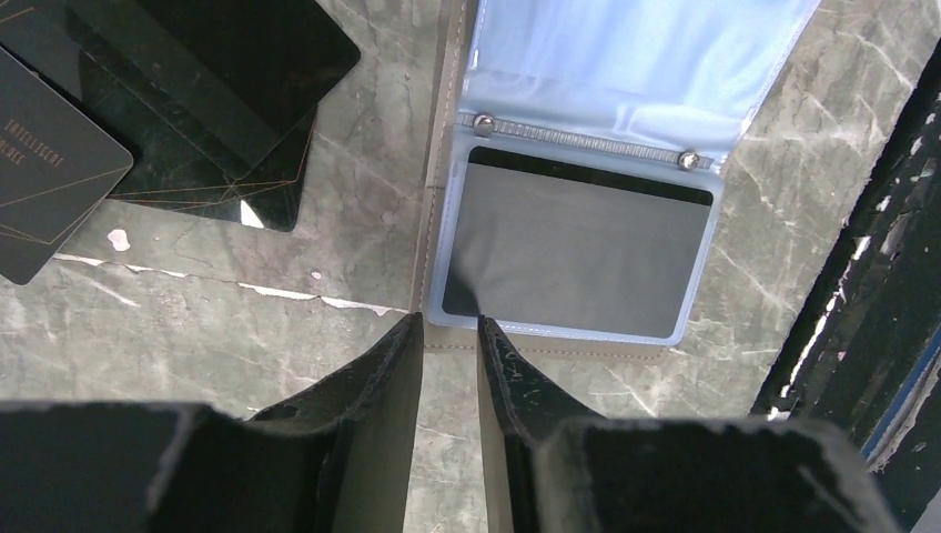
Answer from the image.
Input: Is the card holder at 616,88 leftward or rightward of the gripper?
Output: Right
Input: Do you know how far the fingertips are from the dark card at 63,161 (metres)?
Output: 0.117 meters
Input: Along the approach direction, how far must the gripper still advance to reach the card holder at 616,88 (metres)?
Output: 0.054 meters
